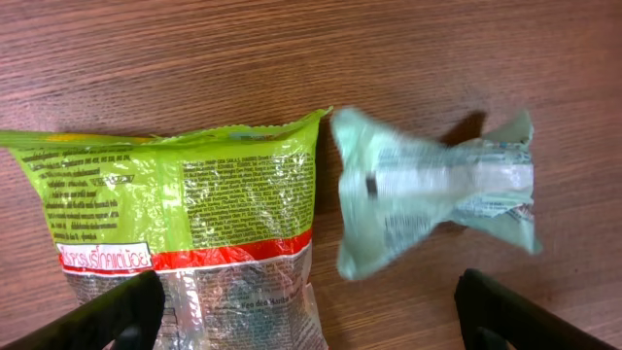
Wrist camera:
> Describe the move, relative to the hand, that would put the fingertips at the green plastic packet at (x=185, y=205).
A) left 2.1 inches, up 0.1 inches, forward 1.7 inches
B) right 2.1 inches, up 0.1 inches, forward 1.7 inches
A
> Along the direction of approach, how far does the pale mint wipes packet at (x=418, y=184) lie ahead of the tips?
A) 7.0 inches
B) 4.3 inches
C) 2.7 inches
C
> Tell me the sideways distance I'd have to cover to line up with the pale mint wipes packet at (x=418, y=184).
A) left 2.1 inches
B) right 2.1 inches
B
